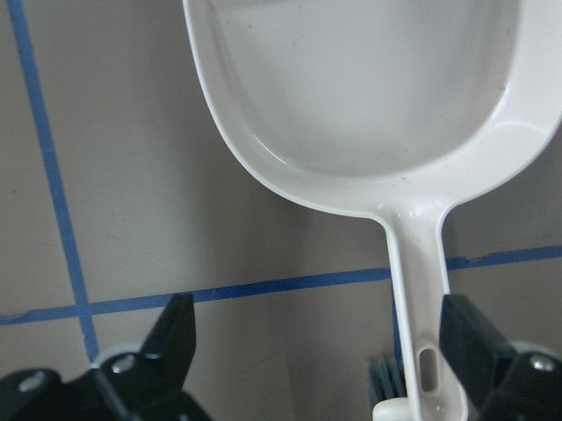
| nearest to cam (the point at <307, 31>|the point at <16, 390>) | point at <16, 390> |
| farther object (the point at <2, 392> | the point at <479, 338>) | point at <479, 338> |
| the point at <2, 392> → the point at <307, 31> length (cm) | 24.0 |
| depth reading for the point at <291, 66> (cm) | 26.1 |
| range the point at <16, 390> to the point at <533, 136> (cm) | 28.5 |
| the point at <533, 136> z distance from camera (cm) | 25.5 |
